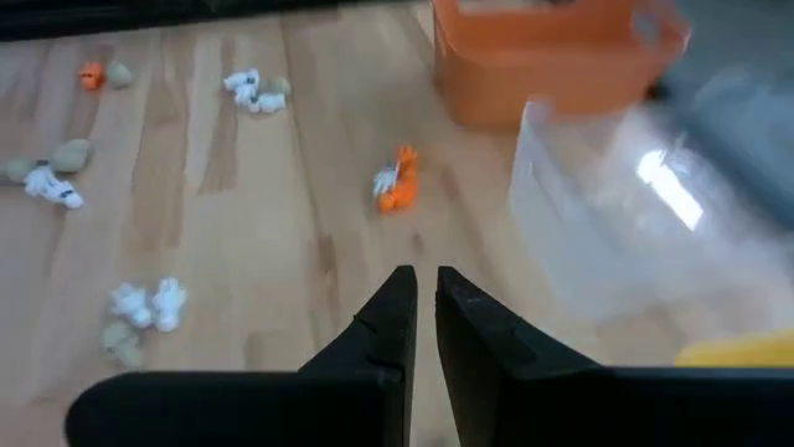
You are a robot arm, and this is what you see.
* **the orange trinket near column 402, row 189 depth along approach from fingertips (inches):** 8.4
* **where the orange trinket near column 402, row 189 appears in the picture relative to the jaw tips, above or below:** above
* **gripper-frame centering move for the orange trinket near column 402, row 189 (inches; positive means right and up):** [-0.2, -1.3]
